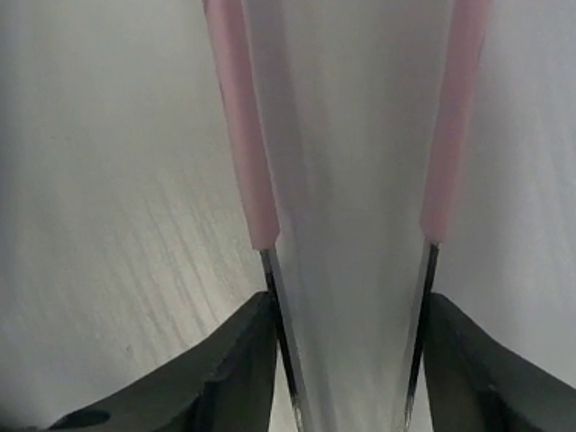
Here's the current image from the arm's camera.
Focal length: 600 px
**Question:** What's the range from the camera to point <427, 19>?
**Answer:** Roughly 13.4 centimetres from the viewpoint.

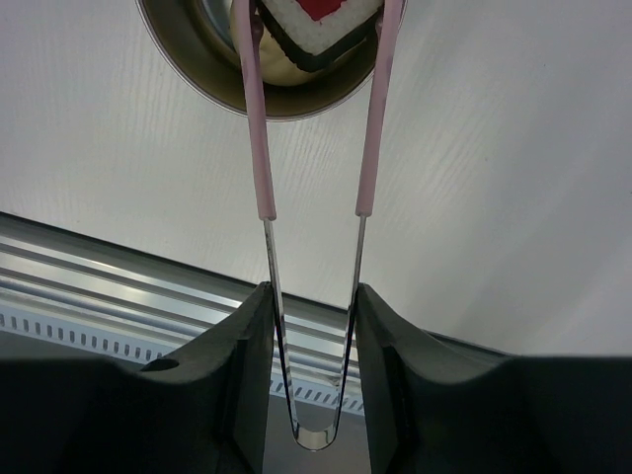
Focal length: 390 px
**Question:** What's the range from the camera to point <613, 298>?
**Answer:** Roughly 34.4 centimetres from the viewpoint.

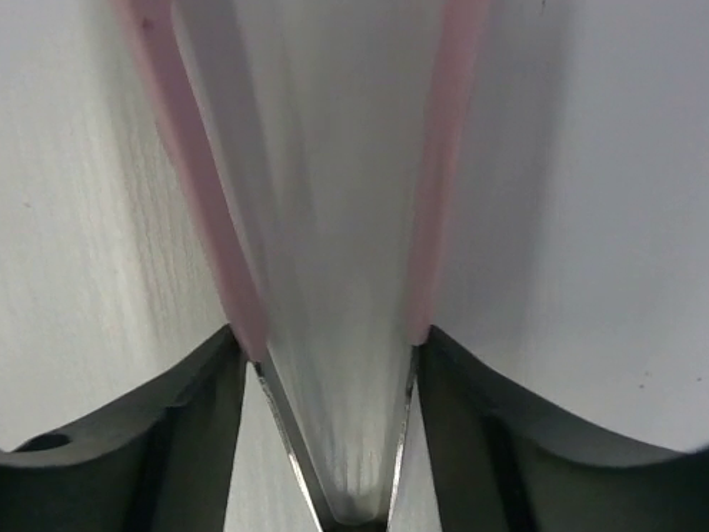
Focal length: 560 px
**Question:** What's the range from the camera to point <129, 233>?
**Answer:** Roughly 13.6 centimetres from the viewpoint.

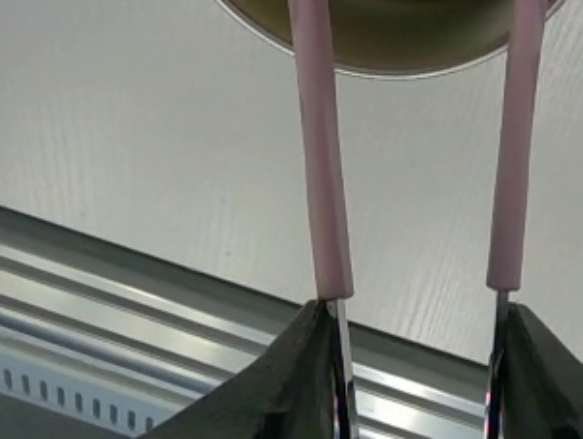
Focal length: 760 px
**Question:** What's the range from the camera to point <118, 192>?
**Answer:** Roughly 35.6 centimetres from the viewpoint.

